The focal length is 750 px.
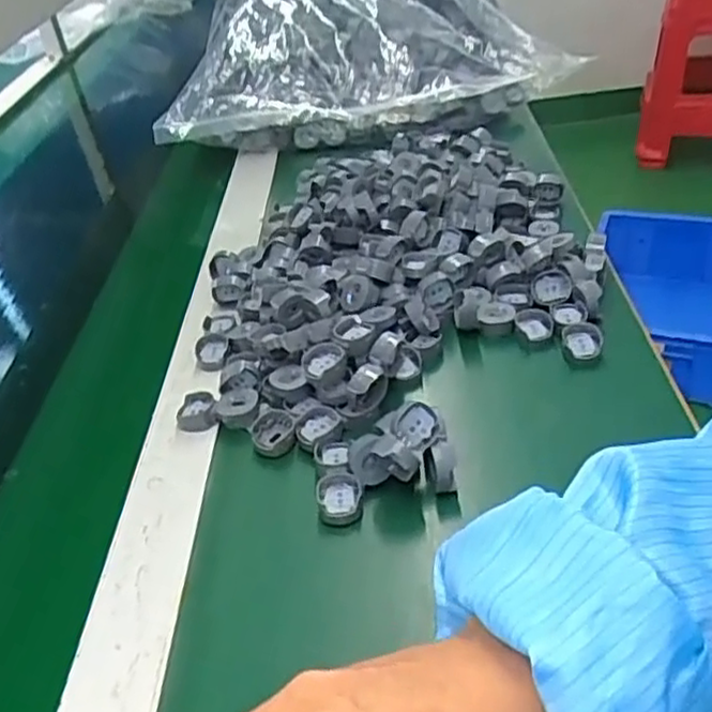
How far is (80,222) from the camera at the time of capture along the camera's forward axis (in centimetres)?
164.6

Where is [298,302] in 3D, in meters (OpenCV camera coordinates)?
(-0.042, -0.039, 0.536)

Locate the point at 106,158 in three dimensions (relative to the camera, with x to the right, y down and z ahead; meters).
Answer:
(-0.521, -0.412, 1.531)

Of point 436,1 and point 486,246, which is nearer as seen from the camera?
point 486,246

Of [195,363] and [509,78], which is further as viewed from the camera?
[509,78]

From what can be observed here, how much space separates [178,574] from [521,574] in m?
0.201

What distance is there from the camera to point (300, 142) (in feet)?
2.738

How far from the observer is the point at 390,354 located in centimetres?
49.0

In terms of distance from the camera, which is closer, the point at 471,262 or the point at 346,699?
the point at 346,699

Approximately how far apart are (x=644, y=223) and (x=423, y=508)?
1.428 meters

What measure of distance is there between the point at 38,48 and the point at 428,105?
0.871 meters

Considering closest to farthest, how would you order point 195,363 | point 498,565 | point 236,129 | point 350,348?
point 498,565 < point 350,348 < point 195,363 < point 236,129

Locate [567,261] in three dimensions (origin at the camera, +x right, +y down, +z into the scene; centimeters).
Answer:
(16.2, -7.2, 57.0)

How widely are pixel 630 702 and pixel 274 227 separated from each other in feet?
1.645

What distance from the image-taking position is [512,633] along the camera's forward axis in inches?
10.74

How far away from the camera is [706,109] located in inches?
83.56

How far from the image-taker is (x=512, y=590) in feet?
0.946

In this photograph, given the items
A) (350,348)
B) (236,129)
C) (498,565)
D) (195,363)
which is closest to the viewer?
(498,565)

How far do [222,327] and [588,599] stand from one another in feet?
1.199

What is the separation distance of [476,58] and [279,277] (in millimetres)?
445

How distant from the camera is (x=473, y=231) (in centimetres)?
60.1

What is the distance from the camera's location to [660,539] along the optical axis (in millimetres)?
306

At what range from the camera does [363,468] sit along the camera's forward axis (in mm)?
432
